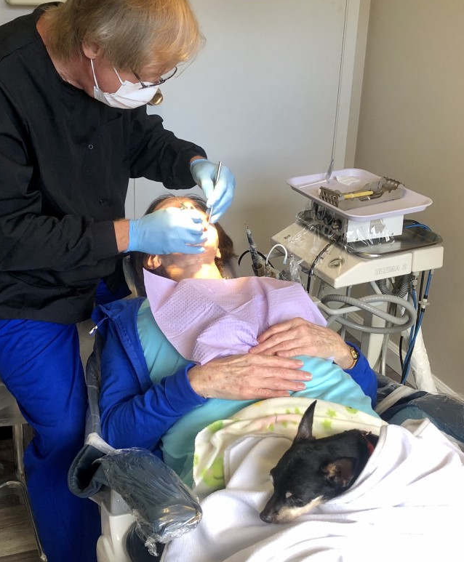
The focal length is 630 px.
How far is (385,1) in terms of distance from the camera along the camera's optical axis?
2.52 metres

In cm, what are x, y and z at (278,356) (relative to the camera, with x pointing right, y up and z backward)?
(9, -16, -130)

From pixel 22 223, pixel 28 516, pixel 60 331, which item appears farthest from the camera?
pixel 28 516

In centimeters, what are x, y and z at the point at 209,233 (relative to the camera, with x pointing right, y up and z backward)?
(-5, 11, -147)

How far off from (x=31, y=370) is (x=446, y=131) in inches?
64.8

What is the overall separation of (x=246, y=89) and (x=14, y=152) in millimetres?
1482

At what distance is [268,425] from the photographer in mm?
1181

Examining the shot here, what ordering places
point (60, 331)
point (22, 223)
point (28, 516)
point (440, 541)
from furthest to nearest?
point (28, 516), point (60, 331), point (22, 223), point (440, 541)

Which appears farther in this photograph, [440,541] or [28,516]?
[28,516]

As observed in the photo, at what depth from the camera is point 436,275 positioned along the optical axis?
2.42 metres

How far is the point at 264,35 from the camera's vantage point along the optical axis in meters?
2.51

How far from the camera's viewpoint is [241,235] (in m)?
2.84

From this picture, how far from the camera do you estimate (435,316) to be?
2.47 metres

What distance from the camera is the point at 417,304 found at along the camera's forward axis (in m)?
2.06

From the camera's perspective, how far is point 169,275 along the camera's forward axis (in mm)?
1519

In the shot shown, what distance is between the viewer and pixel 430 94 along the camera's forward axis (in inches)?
91.5

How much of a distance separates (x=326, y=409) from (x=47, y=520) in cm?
75

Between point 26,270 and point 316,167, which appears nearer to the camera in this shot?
point 26,270

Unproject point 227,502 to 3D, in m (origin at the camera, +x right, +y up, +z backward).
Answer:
(-0.01, -0.37, -1.04)

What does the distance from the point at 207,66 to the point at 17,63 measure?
130 cm

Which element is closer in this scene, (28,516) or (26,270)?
(26,270)

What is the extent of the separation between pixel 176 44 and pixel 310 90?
153cm

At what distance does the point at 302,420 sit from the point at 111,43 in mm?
796
